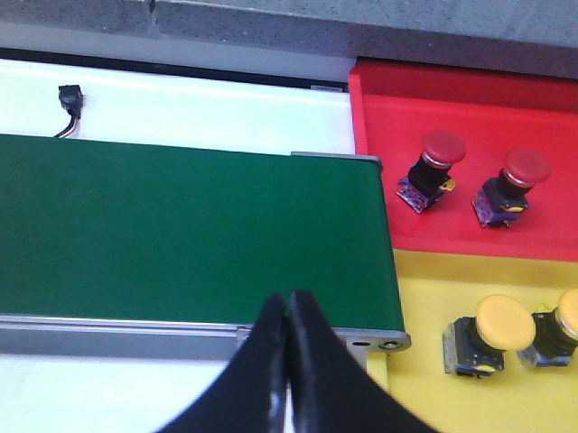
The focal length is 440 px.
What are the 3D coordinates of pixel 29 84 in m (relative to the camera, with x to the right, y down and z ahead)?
(-0.279, -0.132, 0.488)

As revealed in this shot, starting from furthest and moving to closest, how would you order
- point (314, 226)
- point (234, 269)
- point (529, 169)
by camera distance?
point (529, 169) > point (314, 226) > point (234, 269)

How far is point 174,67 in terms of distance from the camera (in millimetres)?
522

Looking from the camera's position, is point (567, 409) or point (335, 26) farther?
point (335, 26)

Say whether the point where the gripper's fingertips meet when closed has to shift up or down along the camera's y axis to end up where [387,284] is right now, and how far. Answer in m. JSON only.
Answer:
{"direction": "down", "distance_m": 0.022}

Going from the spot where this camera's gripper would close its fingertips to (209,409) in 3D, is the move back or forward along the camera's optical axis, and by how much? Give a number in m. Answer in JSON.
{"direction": "back", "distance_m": 0.051}

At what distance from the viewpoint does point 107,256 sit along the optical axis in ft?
0.980

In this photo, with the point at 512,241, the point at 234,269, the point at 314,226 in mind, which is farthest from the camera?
the point at 512,241

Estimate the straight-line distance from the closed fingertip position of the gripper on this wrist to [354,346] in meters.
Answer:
0.193

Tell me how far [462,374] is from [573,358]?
0.099m

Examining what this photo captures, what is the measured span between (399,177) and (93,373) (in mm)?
326

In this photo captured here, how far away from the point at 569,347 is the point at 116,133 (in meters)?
0.435

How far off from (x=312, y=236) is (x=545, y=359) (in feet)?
0.640

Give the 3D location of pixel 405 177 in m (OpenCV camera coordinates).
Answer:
(0.115, -0.028, 0.429)

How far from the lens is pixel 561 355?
32.7 cm

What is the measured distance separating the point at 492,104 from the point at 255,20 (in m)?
0.299

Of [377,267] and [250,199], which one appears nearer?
[377,267]

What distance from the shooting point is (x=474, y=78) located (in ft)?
1.672

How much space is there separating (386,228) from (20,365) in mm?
282

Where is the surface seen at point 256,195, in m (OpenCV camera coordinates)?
(-0.023, -0.008, 0.342)

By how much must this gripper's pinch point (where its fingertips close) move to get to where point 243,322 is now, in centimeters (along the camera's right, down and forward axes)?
(-3.0, 4.2, 16.5)

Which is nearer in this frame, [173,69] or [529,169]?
[529,169]

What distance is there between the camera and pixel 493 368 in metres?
0.312

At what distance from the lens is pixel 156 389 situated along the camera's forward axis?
318mm

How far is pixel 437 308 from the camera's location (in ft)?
1.225

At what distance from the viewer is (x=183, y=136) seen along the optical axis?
464 millimetres

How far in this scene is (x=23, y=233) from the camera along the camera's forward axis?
30.2 centimetres
